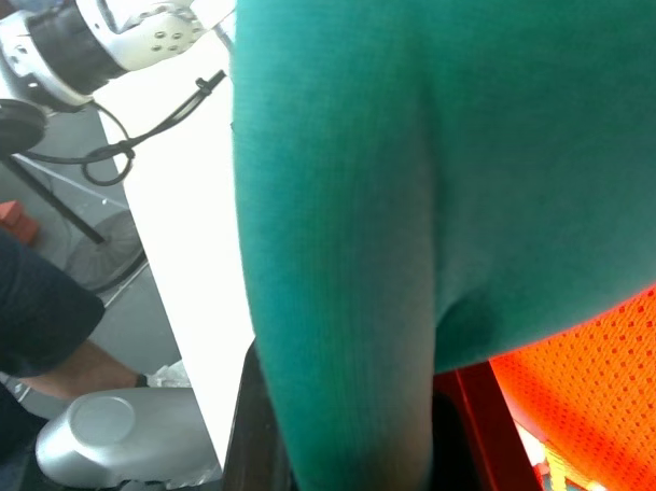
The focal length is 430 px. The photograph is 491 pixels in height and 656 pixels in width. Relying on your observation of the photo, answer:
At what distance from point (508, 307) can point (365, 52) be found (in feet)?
0.143

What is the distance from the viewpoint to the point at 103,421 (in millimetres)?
375

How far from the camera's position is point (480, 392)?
64 mm

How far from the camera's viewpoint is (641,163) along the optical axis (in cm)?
6.1

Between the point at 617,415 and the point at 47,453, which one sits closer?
the point at 617,415

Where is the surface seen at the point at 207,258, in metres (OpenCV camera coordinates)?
(-0.106, 0.012, 0.372)

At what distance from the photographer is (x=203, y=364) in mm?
314

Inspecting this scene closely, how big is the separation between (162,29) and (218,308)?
205mm

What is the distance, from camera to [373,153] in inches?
1.96

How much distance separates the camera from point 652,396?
0.176 metres

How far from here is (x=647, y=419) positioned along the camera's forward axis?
0.592ft

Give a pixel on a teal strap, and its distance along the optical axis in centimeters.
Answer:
(340, 198), 5.0 centimeters

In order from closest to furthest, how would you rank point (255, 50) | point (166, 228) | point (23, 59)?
point (255, 50), point (23, 59), point (166, 228)

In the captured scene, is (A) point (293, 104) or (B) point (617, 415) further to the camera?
(B) point (617, 415)

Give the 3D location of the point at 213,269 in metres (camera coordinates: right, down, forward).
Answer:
(-0.098, 0.021, 0.365)

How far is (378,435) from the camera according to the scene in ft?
0.182

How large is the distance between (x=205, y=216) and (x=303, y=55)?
369 mm

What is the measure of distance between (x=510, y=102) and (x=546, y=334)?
0.133 ft
